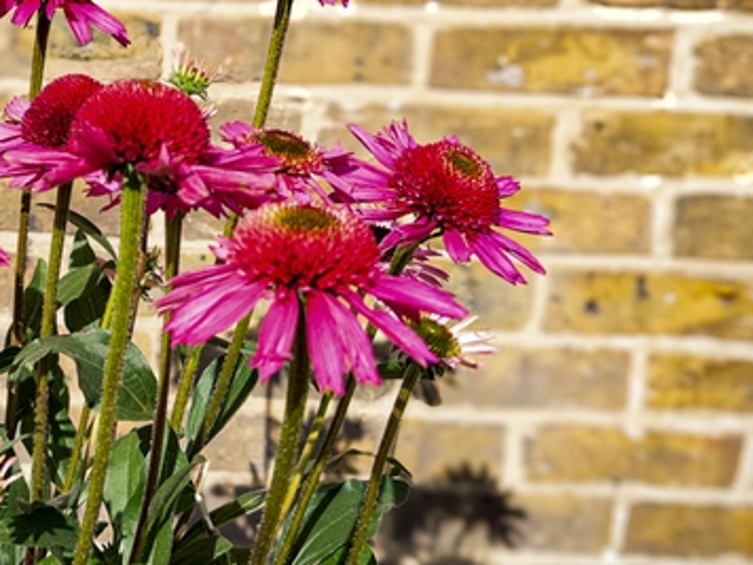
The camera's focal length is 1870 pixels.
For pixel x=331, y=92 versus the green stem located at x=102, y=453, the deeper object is pixel x=331, y=92.
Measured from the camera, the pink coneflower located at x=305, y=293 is 2.5 feet away.
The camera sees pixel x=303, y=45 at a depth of 4.7 feet.
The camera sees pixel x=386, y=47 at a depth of 4.7 feet.
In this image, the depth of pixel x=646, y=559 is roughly 5.0 feet.
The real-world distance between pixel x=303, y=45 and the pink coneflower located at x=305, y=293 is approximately 2.2 feet.
